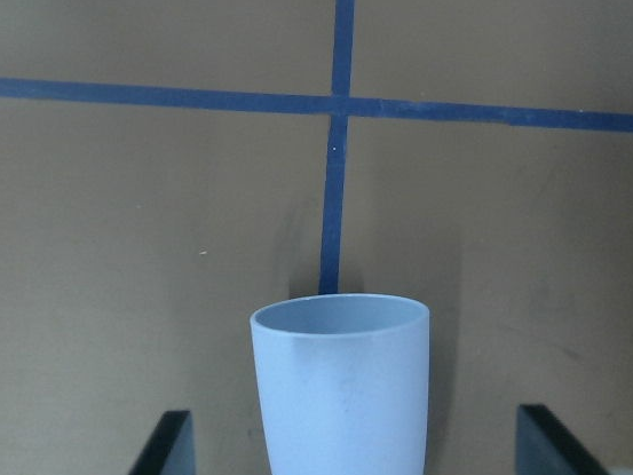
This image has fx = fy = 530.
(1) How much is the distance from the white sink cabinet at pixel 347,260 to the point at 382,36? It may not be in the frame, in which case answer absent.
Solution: absent
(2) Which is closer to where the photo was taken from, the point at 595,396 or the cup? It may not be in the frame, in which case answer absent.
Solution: the cup
